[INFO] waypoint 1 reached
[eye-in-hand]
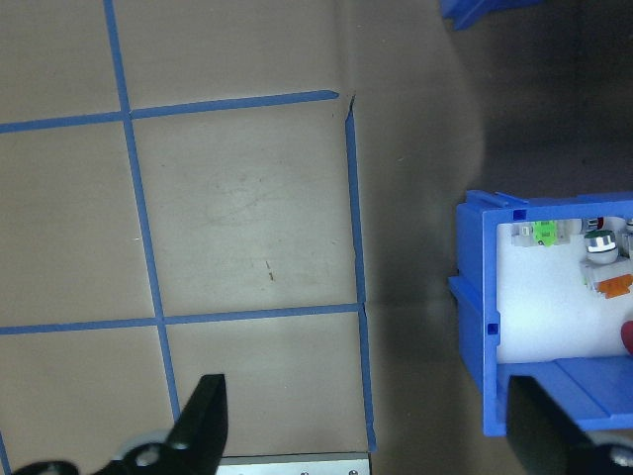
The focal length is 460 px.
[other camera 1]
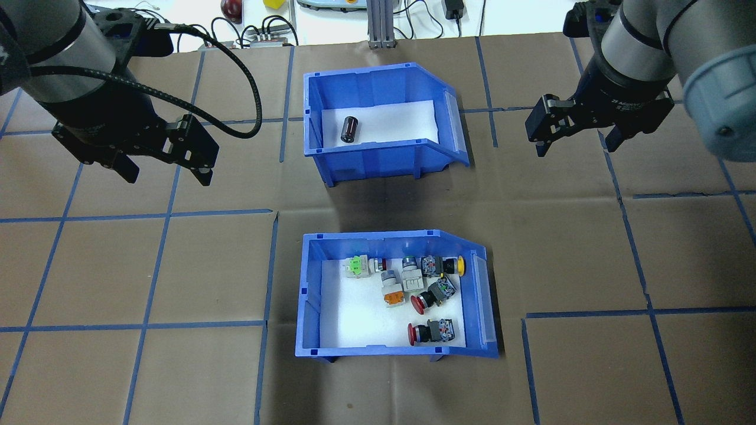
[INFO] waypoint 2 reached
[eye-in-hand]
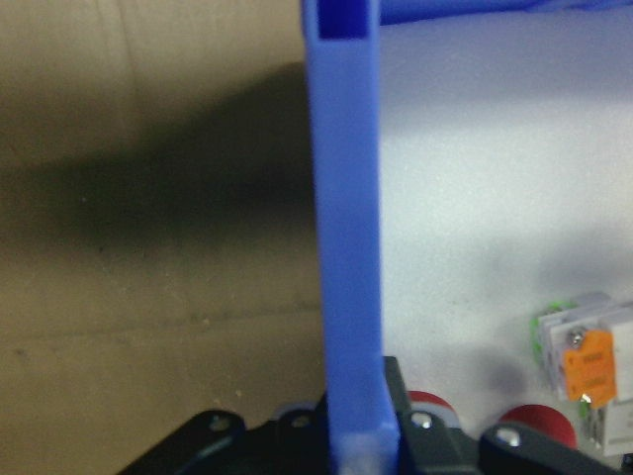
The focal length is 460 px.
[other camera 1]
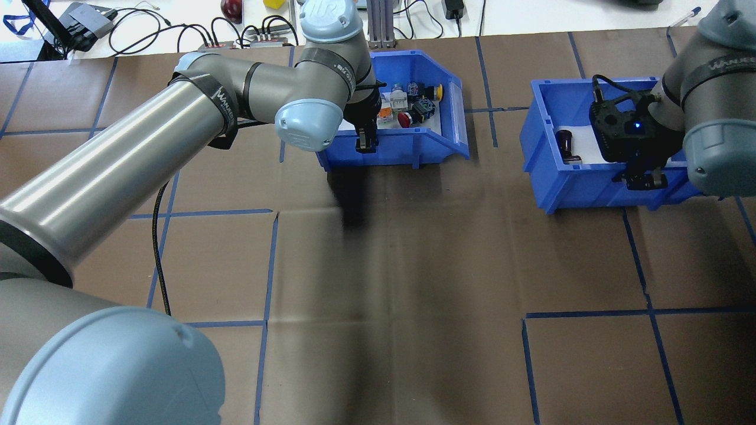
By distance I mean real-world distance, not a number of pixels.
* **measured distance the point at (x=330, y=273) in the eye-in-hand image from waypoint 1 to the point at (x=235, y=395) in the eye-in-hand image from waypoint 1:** 19.5 cm
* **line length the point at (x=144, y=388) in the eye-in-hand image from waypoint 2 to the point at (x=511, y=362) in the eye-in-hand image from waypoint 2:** 19.7 cm
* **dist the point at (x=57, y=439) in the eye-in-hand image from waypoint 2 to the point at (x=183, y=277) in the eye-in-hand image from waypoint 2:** 12.8 cm
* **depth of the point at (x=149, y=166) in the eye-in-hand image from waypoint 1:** 50.8 cm
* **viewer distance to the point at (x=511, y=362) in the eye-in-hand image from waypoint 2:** 19.9 cm
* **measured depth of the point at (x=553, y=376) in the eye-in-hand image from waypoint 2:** 18.4 cm
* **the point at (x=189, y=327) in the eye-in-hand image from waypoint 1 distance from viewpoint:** 54.6 cm
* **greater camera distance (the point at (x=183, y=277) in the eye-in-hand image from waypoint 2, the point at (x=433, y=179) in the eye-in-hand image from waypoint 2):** the point at (x=183, y=277) in the eye-in-hand image from waypoint 2
